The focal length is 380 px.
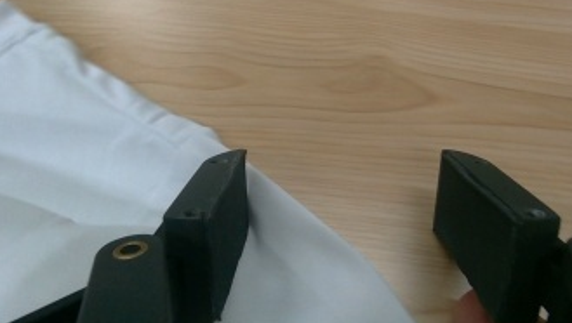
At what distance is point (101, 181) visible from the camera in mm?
121

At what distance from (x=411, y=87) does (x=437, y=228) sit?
5.2 centimetres

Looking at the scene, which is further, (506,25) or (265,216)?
(506,25)

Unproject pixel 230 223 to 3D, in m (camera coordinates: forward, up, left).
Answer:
(0.081, -0.013, 0.012)

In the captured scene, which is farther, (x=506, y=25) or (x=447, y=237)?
(x=506, y=25)

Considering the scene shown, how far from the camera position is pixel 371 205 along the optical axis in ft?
0.364

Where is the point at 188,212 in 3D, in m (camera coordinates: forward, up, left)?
(0.069, -0.009, 0.017)

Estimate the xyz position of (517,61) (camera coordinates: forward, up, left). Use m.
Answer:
(0.133, 0.037, -0.086)

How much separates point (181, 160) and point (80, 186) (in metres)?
0.033

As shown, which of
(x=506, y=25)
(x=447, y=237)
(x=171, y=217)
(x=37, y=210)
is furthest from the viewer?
(x=506, y=25)

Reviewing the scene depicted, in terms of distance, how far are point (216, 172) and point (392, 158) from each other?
5.9 centimetres

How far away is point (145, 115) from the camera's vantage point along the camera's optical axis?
5.19 inches

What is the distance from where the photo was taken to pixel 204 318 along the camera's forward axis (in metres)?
0.073

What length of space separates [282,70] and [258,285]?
0.080m

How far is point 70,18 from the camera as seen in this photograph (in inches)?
6.27

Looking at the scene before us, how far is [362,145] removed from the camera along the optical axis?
121 millimetres

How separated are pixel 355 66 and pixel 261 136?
44 millimetres

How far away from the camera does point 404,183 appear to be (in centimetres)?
11.4

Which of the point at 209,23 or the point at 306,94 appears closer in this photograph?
the point at 306,94

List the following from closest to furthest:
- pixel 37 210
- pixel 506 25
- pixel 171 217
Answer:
pixel 171 217 < pixel 37 210 < pixel 506 25

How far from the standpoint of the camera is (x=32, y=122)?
0.440 feet

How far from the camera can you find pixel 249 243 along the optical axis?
9.3 centimetres
